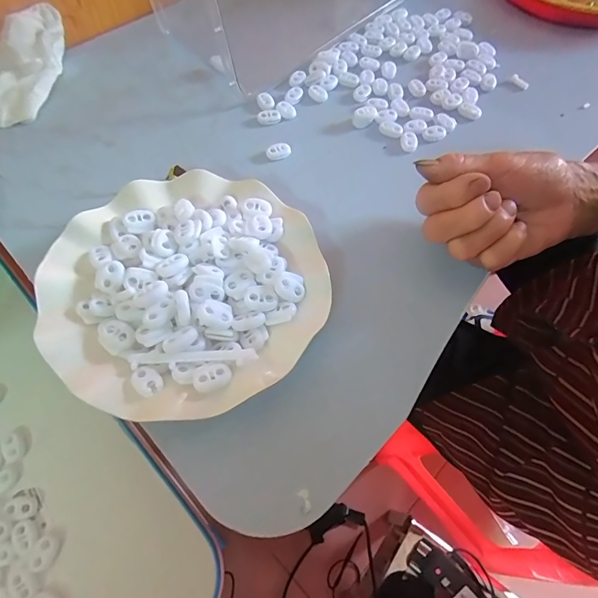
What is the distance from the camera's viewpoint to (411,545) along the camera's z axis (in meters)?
0.648

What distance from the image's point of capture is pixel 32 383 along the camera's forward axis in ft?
1.027

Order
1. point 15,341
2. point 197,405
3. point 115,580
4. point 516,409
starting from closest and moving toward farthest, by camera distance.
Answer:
point 197,405
point 115,580
point 15,341
point 516,409

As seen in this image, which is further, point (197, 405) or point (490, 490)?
point (490, 490)

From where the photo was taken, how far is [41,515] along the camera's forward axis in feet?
0.886

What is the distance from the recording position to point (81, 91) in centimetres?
37.5

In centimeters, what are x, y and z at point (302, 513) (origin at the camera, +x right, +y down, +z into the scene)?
(0.2, 11.8, 21.0)

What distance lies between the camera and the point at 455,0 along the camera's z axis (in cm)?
48.2

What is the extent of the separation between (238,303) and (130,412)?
0.292ft

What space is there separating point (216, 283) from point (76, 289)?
9.6 cm

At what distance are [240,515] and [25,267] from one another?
23.3 cm

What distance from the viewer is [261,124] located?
0.361 m

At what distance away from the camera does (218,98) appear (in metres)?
0.379

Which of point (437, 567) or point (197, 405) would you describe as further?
point (437, 567)

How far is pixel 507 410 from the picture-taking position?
38.3 cm

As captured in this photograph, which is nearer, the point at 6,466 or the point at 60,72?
the point at 6,466

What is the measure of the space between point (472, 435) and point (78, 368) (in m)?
0.368

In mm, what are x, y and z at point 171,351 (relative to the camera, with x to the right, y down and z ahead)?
(-76, 31, 226)

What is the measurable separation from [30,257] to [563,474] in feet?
1.566

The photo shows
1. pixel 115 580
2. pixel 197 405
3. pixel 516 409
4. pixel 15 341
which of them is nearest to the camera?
pixel 197 405

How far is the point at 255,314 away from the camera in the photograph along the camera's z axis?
9.58 inches

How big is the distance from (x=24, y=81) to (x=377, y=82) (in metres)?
0.348

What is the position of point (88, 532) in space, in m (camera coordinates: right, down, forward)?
(-0.148, 0.165, 0.270)
